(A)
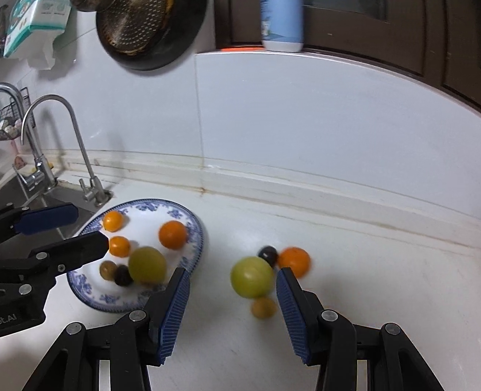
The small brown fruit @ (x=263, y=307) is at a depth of 21.4 centimeters.
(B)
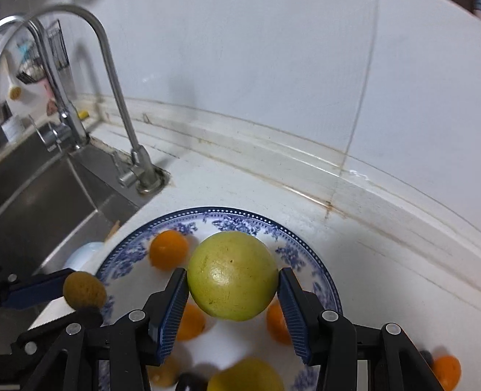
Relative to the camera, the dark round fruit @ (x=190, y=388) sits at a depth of 10.4 centimeters.
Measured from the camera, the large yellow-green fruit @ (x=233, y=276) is 9.7 centimeters away.
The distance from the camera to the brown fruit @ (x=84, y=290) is 9.7 centimeters.
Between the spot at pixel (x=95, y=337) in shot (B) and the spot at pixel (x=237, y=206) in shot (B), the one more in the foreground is the spot at pixel (x=95, y=337) in shot (B).
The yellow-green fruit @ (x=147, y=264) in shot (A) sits 23.3 centimeters from the camera.
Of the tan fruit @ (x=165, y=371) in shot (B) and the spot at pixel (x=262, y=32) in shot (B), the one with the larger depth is the spot at pixel (x=262, y=32) in shot (B).
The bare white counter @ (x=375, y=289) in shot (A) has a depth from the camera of 24.4 centimeters.
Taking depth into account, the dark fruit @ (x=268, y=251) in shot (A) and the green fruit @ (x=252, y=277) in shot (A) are 5.3 centimeters apart.
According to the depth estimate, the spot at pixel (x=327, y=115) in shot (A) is 29.4 centimeters from the camera.
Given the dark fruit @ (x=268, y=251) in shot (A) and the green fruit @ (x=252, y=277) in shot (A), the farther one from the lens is the dark fruit.
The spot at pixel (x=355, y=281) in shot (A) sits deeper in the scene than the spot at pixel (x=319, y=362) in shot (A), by 19.9 centimeters.
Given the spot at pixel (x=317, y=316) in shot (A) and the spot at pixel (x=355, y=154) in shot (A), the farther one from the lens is the spot at pixel (x=355, y=154) in shot (A).
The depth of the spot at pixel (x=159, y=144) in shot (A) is 41.6 centimeters.
